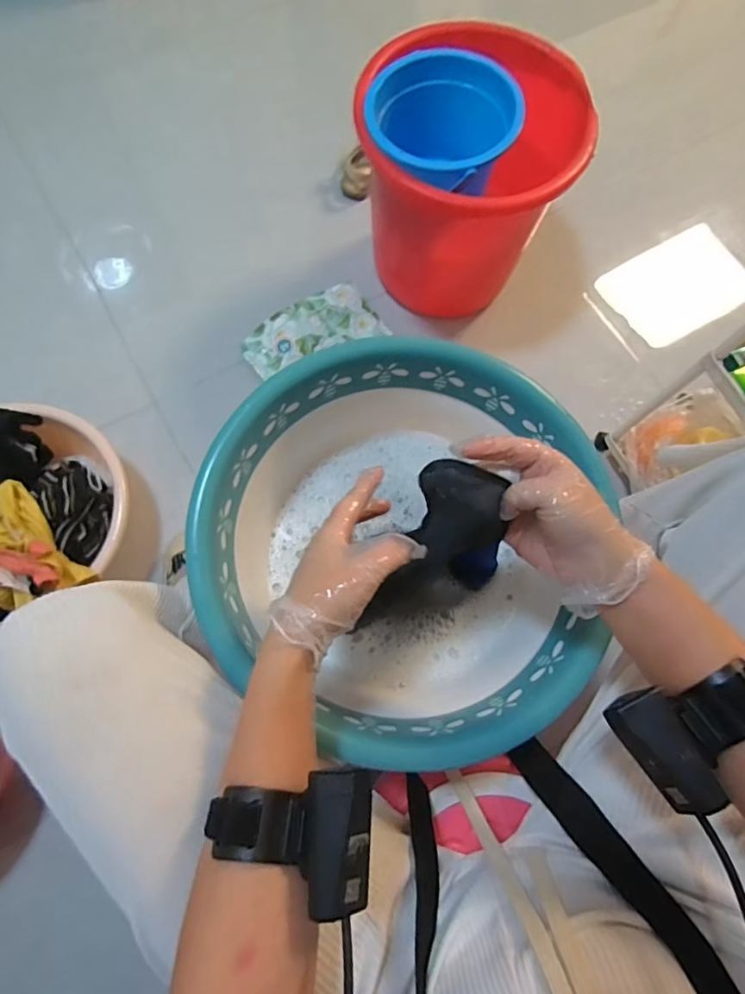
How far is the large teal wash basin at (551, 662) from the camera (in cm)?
49.4
